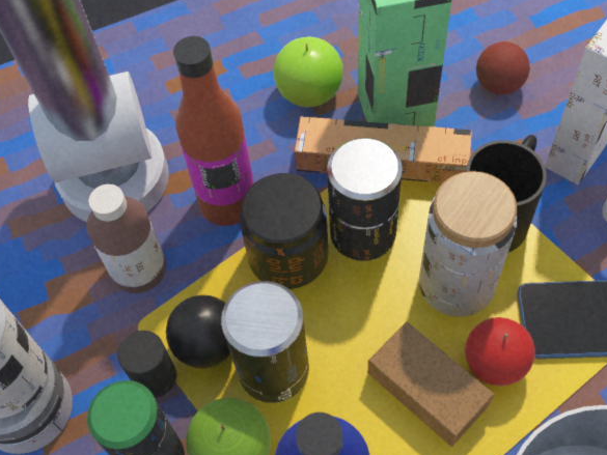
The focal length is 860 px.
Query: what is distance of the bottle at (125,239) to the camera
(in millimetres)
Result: 763mm
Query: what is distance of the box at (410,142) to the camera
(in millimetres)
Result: 872mm
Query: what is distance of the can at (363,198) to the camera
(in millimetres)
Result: 744mm
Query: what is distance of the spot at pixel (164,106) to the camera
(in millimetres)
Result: 959mm
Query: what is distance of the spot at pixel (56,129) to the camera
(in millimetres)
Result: 784mm
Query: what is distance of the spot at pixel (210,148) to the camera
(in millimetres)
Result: 760mm
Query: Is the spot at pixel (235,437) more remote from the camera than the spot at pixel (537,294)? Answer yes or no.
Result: no
